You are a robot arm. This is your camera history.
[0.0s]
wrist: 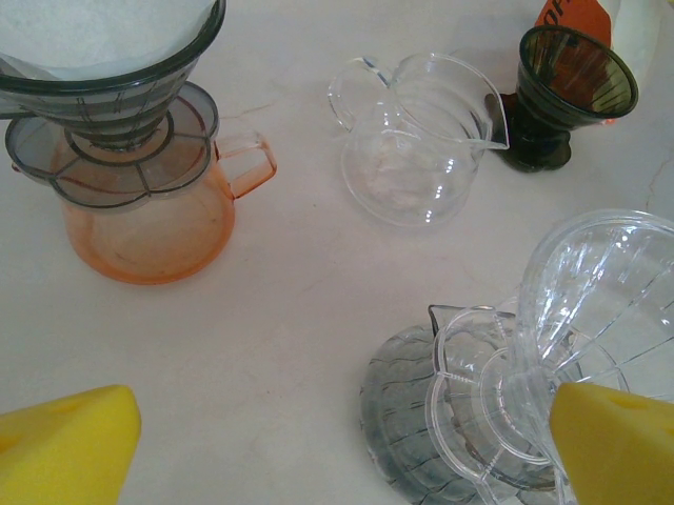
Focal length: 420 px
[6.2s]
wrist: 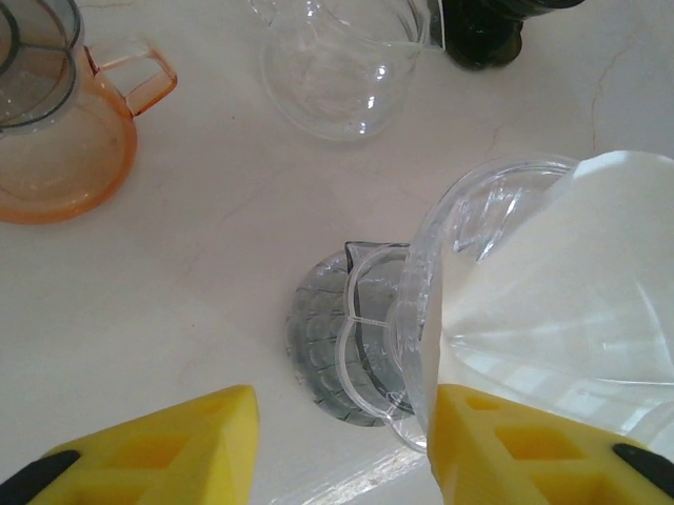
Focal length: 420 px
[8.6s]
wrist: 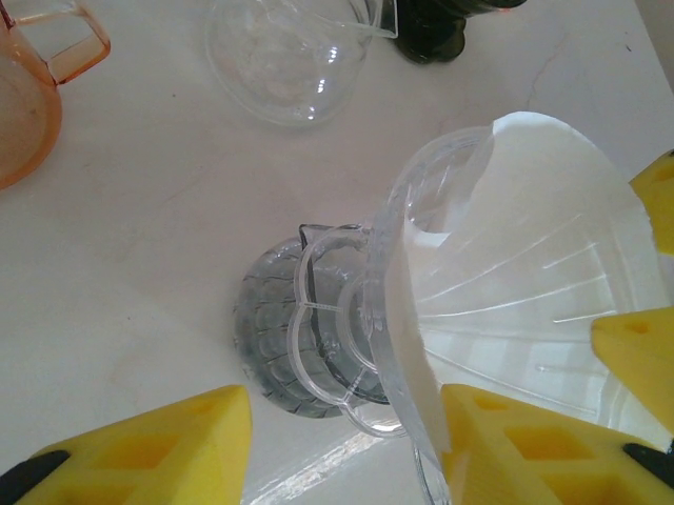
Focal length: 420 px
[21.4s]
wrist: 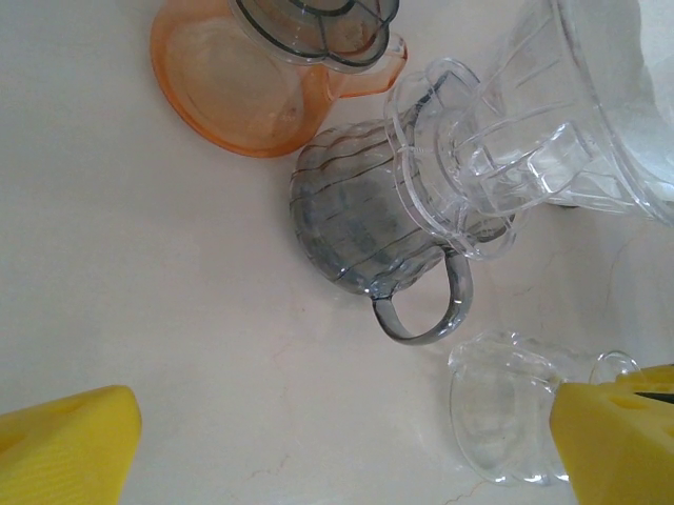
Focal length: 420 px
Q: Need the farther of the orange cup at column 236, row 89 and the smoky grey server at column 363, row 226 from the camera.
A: orange cup
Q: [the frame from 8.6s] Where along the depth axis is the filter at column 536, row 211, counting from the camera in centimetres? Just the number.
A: 14.1
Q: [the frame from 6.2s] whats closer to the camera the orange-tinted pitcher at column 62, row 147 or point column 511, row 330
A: point column 511, row 330
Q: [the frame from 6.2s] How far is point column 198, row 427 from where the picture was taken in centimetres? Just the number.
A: 7.1
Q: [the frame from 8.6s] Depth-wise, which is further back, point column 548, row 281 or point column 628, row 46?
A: point column 628, row 46
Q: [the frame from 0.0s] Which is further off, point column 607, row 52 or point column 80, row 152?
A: point column 607, row 52
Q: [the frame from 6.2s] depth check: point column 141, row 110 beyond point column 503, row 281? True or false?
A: True
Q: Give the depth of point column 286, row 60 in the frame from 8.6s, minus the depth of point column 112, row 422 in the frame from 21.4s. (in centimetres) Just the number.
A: 21.5
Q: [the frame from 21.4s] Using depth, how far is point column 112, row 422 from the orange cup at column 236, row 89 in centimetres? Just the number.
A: 20.4
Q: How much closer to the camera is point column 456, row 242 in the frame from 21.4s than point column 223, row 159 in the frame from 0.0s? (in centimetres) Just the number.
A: 13.9
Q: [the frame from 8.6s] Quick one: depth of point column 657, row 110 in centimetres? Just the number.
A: 51.4
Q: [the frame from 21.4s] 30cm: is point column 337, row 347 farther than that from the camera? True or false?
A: False
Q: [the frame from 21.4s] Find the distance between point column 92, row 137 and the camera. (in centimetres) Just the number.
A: 19.6
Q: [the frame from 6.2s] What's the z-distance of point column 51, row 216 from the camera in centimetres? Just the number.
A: 23.3
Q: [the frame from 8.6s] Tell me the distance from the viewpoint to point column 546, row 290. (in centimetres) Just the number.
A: 15.1
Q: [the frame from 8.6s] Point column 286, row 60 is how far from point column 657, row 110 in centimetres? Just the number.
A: 48.9
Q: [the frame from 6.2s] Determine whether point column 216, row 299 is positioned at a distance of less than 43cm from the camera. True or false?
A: True
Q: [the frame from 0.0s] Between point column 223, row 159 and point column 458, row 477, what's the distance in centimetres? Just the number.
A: 26.2
